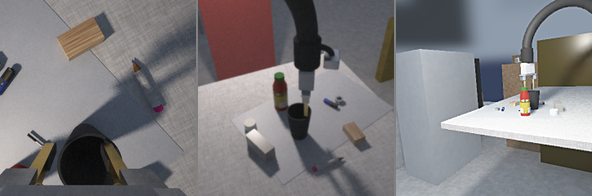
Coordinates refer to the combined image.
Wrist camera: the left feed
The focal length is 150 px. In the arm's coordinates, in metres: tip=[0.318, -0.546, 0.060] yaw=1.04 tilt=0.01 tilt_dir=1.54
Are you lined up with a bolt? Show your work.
Bolt: at (36, 141)
Spot straight below the gripper: (77, 129)
Gap right in the image ≈ -0.068 m
Gap up in the image ≈ -0.022 m
Image right, in the arm's axes = (cos(yaw), sin(yaw)) = (cos(1.04), sin(1.04)) = (0.506, 0.862)
Image up, in the arm's axes = (-sin(yaw), cos(yaw)) = (-0.862, 0.506)
Move = gap right × image right + gap up × image up = -0.068 × (0.506, 0.862) + (-0.022) × (-0.862, 0.506) = (-0.015, -0.070) m
New position = tip + move = (0.318, -0.546) + (-0.015, -0.070) = (0.303, -0.616) m
Length of the move = √((-0.015)² + (-0.070)²) = 0.072 m
Lined up (within 0.02 m)? 0.072 ≥ 0.02, so no
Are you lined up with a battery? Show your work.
Battery: at (2, 82)
Spot straight below the gripper: (77, 129)
Gap right in the image ≈ -0.116 m
Gap up in the image ≈ 0.071 m
Image right, in the arm's axes = (cos(yaw), sin(yaw)) = (cos(1.04), sin(1.04)) = (0.506, 0.862)
Image up, in the arm's axes = (-sin(yaw), cos(yaw)) = (-0.862, 0.506)
Move = gap right × image right + gap up × image up = -0.116 × (0.506, 0.862) + 0.071 × (-0.862, 0.506) = (-0.120, -0.064) m
New position = tip + move = (0.318, -0.546) + (-0.120, -0.064) = (0.198, -0.610) m
Length of the move = √((-0.120)² + (-0.064)²) = 0.136 m
Lined up (within 0.02 m)? 0.136 ≥ 0.02, so no
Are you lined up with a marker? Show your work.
Marker: at (147, 87)
Spot straight below the gripper: (77, 129)
Gap right in the image ≈ 0.109 m
Gap up in the image ≈ 0.063 m
Image right, in the arm's axes = (cos(yaw), sin(yaw)) = (cos(1.04), sin(1.04)) = (0.506, 0.862)
Image up, in the arm's axes = (-sin(yaw), cos(yaw)) = (-0.862, 0.506)
Move = gap right × image right + gap up × image up = 0.109 × (0.506, 0.862) + 0.063 × (-0.862, 0.506) = (0.001, 0.126) m
New position = tip + move = (0.318, -0.546) + (0.001, 0.126) = (0.319, -0.420) m
Length of the move = √(0.001² + 0.126²) = 0.126 m
Lined up (within 0.02 m)? 0.126 ≥ 0.02, so no
